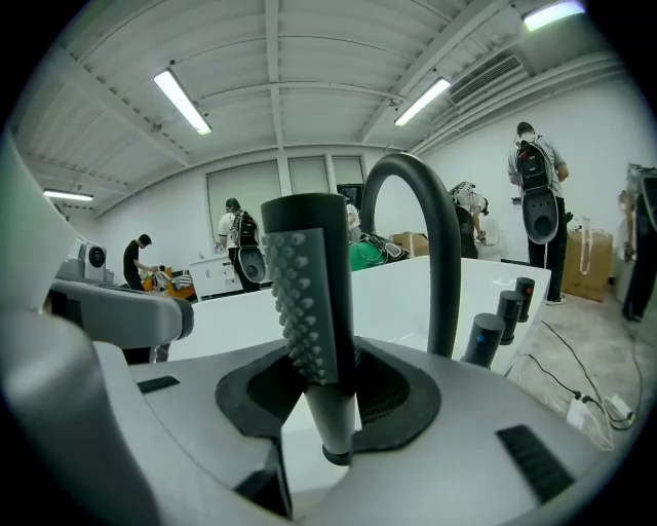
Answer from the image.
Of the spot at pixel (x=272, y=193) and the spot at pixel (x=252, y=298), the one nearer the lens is the spot at pixel (x=252, y=298).
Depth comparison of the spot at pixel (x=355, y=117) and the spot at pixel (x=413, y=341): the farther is the spot at pixel (x=355, y=117).
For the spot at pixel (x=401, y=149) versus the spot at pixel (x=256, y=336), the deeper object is the spot at pixel (x=401, y=149).
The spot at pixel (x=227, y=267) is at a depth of 8 feet.
